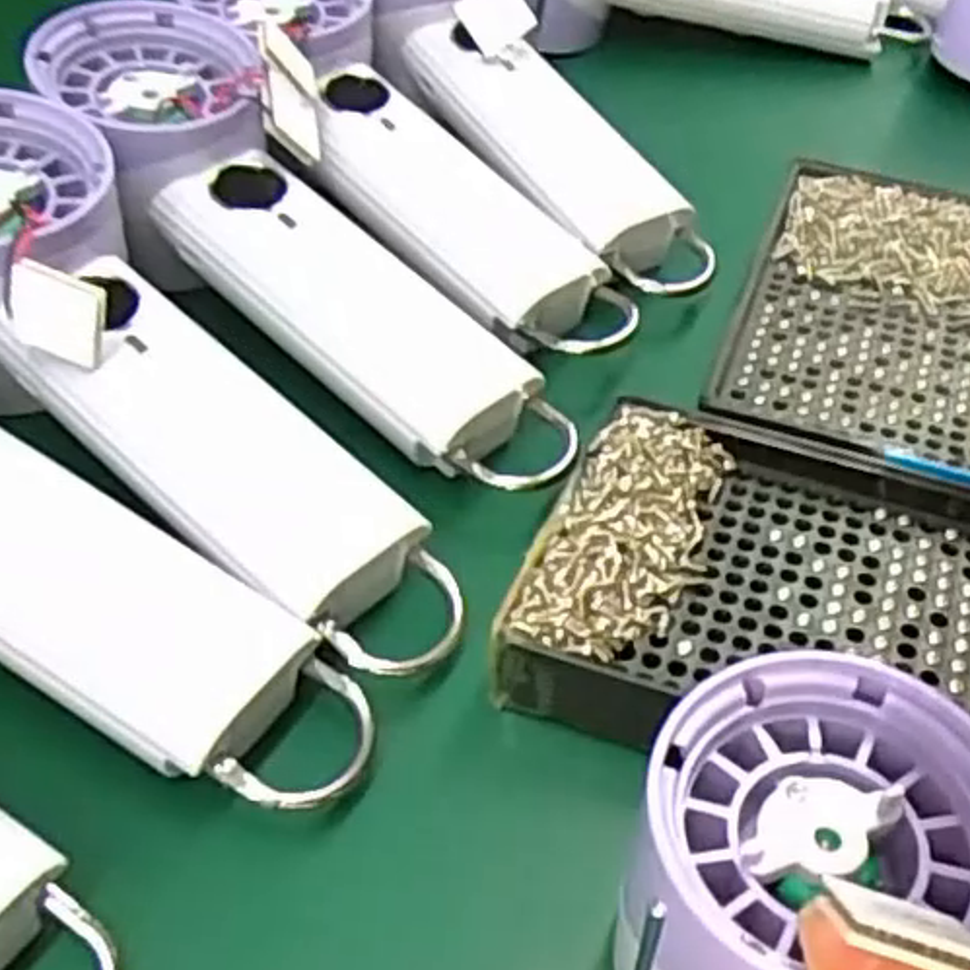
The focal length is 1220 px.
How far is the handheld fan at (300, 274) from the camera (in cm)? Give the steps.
Opposite edges: (78, 5), (506, 490)
Physical size ≈ 18.0 cm
Size in pixels = √((506 − 78)² + (490 − 5)²) = 647 px
Depth = focal length × physical size / size in pixels = 1220 × 18.0 / 647 = 33.9 cm
